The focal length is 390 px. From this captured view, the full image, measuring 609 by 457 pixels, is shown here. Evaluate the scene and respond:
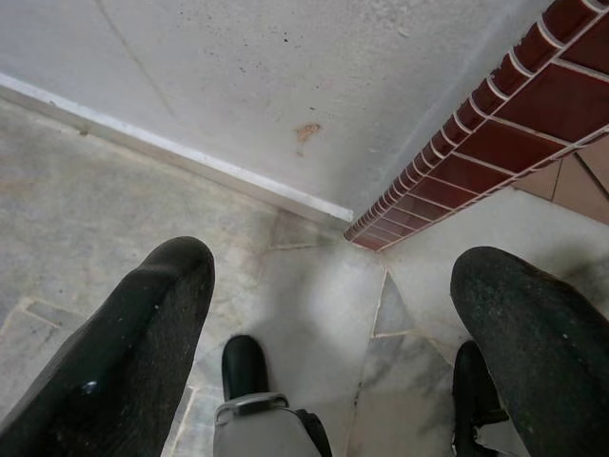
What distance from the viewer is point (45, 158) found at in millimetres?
692

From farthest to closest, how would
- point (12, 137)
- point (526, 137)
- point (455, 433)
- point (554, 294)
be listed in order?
point (12, 137) → point (455, 433) → point (526, 137) → point (554, 294)

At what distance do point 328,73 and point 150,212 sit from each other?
507mm

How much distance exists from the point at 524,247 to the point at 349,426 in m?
0.446

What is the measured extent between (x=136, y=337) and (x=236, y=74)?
0.312m

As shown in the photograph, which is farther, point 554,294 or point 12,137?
point 12,137

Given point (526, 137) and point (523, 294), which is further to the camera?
point (526, 137)

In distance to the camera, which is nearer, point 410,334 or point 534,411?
point 534,411

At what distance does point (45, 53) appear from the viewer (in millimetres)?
451

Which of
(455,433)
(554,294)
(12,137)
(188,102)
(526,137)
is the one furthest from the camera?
(12,137)

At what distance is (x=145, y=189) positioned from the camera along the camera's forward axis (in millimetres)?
690

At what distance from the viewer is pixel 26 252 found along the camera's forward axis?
0.663m

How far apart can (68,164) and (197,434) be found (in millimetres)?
520

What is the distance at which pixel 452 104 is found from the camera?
0.251m

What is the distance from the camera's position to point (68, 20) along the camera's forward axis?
354 mm

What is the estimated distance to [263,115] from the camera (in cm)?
39.1

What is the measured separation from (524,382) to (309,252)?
0.611 m

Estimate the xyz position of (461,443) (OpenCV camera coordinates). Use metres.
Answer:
(0.232, 0.325, 0.583)

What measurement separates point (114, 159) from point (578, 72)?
0.711 metres

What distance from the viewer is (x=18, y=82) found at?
23.06 inches

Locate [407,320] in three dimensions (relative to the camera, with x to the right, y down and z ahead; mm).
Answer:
(172, 160, 674)

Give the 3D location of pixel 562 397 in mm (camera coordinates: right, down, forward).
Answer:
(42, 28, 64)

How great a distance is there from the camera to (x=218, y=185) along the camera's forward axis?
693 mm
